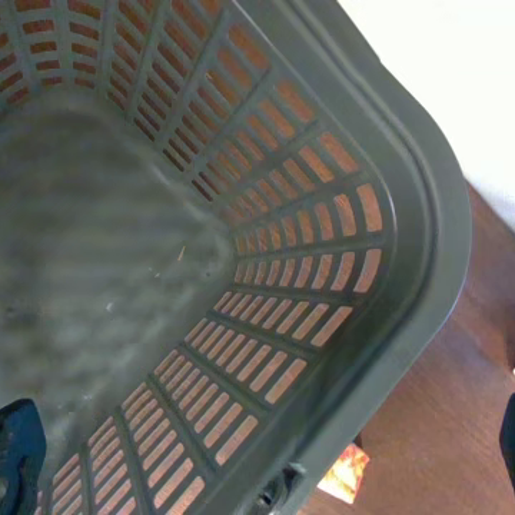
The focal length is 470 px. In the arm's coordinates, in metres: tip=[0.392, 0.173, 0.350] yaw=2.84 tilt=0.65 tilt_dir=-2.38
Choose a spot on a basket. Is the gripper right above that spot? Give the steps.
Basket: pixel (146, 223)
Going straight down, the gripper lands at: (141, 331)
Gap right in the picture ≈ 0.000 m
Gap up in the picture ≈ 0.095 m
Picture right, in the arm's axes = (cos(yaw), sin(yaw)) = (cos(2.84), sin(2.84)) = (-0.955, 0.297)
Picture up, in the arm's axes = (-sin(yaw), cos(yaw)) = (-0.297, -0.955)
Move = gap right * picture right + gap up * picture up = 0.000 * (-0.955, 0.297) + 0.095 * (-0.297, -0.955) = (-0.028, -0.091) m
New position = tip + move = (0.392, 0.173) + (-0.028, -0.091) = (0.364, 0.082) m
Distance to move = sqrt((-0.028)^2 + (-0.091)^2) = 0.095 m
Lined up (within 0.02 m)? 0.095 >= 0.02, so no
